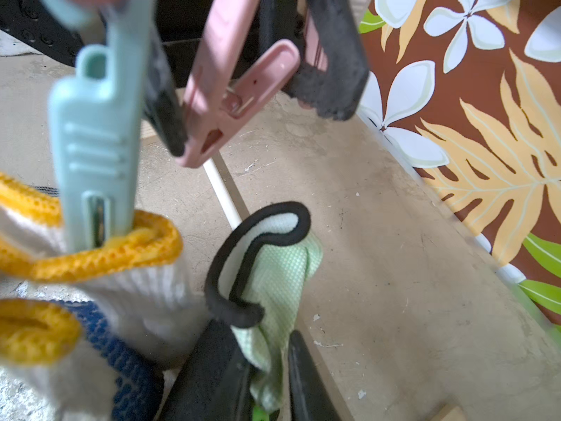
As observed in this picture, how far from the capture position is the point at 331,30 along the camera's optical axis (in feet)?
0.223

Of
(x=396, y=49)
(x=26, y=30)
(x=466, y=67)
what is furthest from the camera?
(x=396, y=49)

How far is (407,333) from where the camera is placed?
25.5 centimetres

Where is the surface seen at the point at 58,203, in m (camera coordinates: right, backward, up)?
(-0.057, -0.057, 0.002)

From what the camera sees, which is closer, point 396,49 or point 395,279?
point 395,279

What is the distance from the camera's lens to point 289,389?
0.264 ft

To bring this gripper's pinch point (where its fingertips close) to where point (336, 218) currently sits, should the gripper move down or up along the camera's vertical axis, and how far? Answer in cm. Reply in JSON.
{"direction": "up", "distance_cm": 4.1}

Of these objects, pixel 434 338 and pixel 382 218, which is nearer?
pixel 434 338

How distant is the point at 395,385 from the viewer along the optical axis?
23.1 cm

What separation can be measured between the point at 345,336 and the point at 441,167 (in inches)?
10.81

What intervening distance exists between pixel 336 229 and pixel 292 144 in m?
0.138

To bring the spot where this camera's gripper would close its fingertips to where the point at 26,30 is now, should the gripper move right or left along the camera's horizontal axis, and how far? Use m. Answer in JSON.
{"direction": "left", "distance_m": 0.152}

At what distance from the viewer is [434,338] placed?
10.17 inches

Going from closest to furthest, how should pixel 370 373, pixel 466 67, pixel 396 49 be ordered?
pixel 370 373, pixel 466 67, pixel 396 49

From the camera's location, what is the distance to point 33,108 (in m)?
0.313

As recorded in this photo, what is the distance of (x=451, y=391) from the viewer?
0.238m

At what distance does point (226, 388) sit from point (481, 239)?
412 mm

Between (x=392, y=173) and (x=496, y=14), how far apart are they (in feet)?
0.603

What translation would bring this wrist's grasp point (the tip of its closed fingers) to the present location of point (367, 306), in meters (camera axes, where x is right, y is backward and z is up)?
(0.098, -0.167, -0.047)

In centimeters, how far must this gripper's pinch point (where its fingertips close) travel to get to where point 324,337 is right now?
16.7

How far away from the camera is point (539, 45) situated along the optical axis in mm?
242

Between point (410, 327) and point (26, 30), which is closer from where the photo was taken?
point (26, 30)

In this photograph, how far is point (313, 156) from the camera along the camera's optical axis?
1.146ft

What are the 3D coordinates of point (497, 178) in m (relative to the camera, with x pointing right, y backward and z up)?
(0.270, -0.308, 0.037)

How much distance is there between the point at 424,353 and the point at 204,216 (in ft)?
0.893

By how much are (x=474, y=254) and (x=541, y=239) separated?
6.6cm

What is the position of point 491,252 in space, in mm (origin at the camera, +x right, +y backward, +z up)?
(293, -343, -54)
